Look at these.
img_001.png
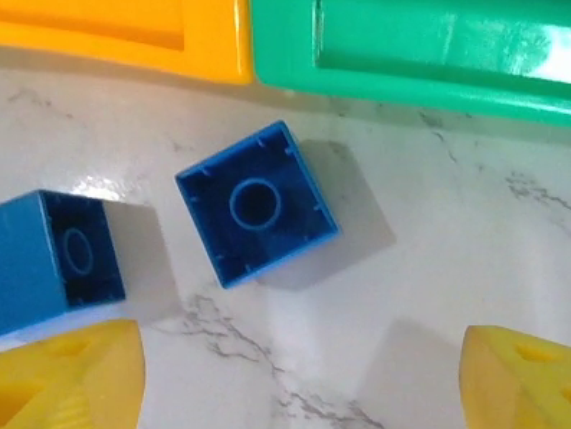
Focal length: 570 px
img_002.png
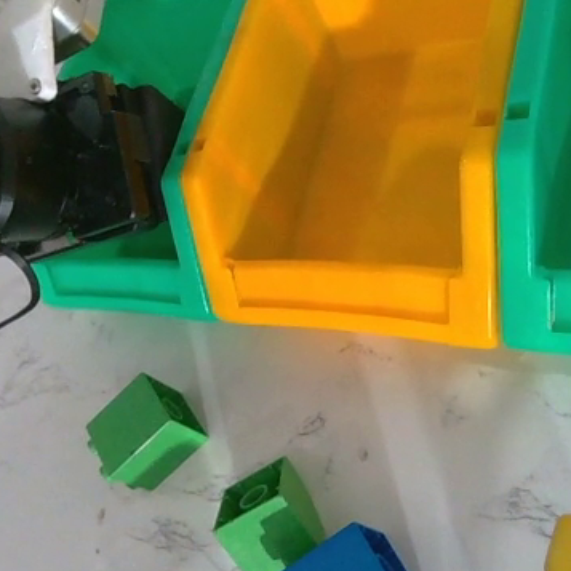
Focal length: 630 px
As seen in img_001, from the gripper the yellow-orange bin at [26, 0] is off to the left.
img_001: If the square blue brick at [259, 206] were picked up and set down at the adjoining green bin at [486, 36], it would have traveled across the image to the right.
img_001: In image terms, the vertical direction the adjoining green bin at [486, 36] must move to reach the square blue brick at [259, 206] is down.
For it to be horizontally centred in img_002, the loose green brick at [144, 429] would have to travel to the right.
